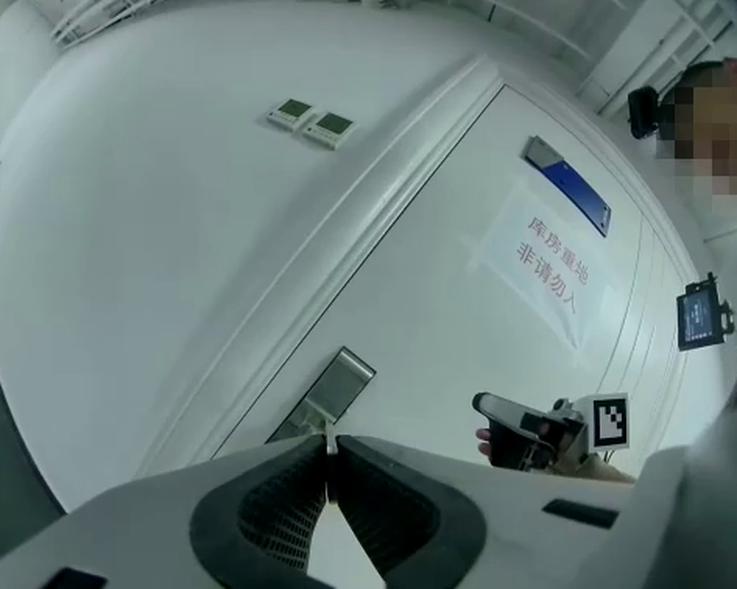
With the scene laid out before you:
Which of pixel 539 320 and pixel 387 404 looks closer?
pixel 387 404

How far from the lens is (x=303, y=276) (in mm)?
374

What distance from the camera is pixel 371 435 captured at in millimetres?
354

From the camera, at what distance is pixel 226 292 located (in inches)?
14.53

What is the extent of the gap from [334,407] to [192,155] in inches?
25.04

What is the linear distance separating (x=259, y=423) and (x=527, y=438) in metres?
0.398

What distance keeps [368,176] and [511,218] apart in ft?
0.971

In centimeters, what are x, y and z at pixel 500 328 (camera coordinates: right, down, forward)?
(24.2, 5.6, 40.9)

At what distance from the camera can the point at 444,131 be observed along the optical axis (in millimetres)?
469

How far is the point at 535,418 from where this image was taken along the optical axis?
0.770 feet

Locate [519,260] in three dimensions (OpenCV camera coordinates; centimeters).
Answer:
(29.5, -6.9, 43.7)

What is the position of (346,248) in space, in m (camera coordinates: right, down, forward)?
(-0.036, -0.079, 0.399)

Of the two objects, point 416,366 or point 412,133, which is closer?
point 416,366

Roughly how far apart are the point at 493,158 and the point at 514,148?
87 mm

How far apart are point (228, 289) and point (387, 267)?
28.3 cm

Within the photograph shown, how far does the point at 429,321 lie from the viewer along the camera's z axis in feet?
1.313

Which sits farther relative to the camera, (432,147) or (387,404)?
(432,147)

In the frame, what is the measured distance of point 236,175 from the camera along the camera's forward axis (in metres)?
0.420

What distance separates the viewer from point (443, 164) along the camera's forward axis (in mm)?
464

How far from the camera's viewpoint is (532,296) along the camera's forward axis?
426 mm

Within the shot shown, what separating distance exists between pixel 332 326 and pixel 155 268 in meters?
0.393
